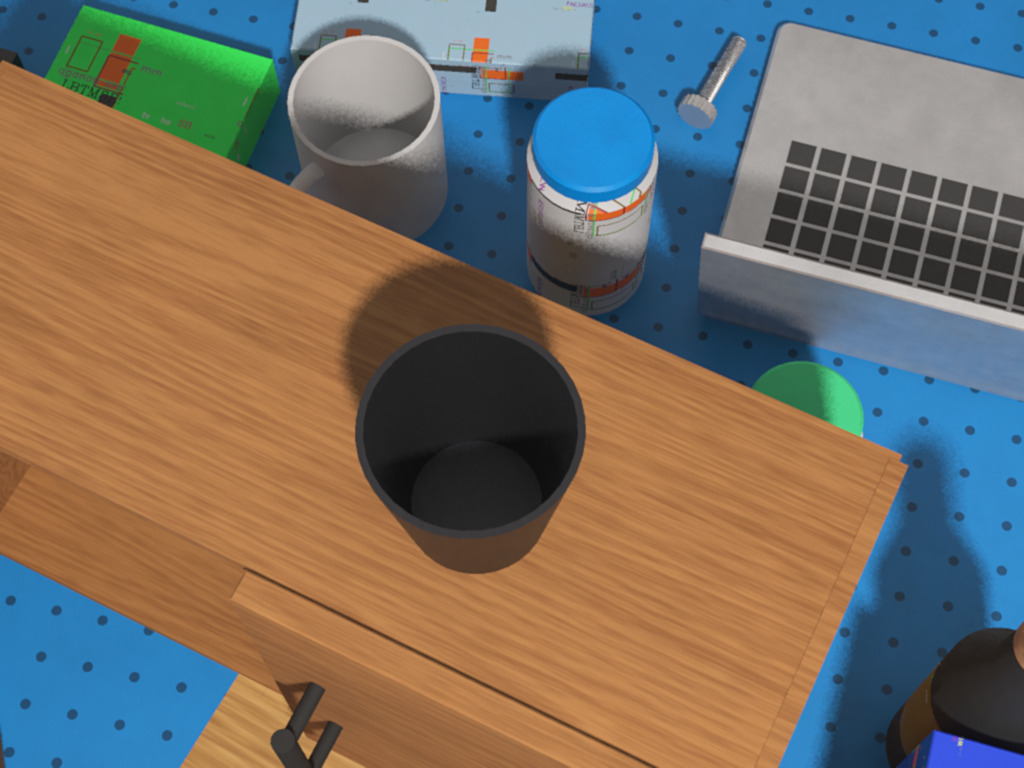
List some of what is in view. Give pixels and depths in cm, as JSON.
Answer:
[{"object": "mug", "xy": [369, 122], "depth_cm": 109.6}, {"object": "bolt", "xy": [701, 103], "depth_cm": 108.5}]

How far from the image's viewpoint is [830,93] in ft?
3.612

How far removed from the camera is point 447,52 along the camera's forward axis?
1084mm

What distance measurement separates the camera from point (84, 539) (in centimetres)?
99.2

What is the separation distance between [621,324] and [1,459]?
1.208 ft

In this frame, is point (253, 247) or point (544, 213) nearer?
point (253, 247)

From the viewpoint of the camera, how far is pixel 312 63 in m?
1.011

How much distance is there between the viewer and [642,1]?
114.4 centimetres

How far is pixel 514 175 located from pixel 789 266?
0.951 ft

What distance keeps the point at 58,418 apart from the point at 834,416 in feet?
1.281

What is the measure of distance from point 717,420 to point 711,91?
417mm

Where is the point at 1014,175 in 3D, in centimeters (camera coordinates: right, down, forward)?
(31.0, -12.9, 107.6)

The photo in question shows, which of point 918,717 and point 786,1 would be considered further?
point 786,1

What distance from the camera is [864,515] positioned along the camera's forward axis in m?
0.715

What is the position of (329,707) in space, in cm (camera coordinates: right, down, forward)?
(-8.6, 15.3, 82.4)

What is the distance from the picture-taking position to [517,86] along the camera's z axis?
1.103 metres

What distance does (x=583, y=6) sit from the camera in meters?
1.097

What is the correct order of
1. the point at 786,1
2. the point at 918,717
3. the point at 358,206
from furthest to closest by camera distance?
the point at 786,1
the point at 358,206
the point at 918,717
